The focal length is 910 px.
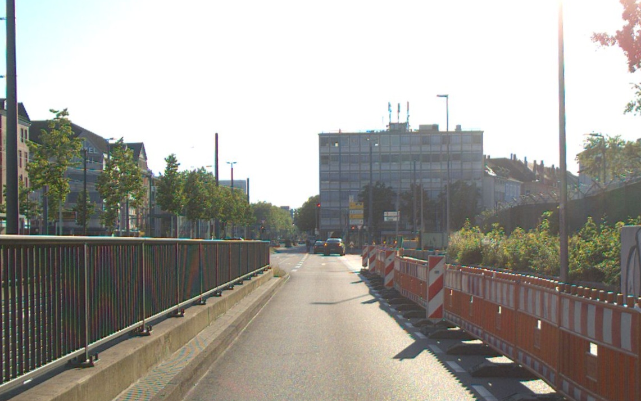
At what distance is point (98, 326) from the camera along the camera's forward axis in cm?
776

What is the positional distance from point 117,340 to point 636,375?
16.8 ft

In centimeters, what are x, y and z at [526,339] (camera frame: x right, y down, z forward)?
(232, 150, 1015)

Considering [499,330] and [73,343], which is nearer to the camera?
[73,343]

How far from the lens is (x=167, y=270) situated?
1145 cm

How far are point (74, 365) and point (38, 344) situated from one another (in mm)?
1149

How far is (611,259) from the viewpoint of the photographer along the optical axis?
51.0 feet

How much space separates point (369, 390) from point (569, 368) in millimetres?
2103

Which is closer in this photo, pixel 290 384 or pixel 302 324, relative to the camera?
pixel 290 384

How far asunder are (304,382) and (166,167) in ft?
134

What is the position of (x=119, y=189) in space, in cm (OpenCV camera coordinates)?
(-868, -44, 3949)

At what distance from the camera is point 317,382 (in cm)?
967

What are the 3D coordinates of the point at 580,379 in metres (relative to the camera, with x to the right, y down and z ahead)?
(2.23, 1.46, 7.71)

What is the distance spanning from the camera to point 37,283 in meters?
6.18

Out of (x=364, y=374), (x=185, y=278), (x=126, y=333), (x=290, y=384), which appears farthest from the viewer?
(x=185, y=278)

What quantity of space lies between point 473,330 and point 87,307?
7.58 metres

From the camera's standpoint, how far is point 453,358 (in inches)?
464

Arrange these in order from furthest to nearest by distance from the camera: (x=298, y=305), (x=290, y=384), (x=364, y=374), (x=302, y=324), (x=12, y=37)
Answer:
(x=12, y=37), (x=298, y=305), (x=302, y=324), (x=364, y=374), (x=290, y=384)

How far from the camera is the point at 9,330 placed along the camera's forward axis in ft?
18.1

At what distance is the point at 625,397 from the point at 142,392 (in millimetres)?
4036

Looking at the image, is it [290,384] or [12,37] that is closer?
[290,384]

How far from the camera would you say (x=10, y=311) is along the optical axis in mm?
5604

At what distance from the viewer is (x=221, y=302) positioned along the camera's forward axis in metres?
16.2
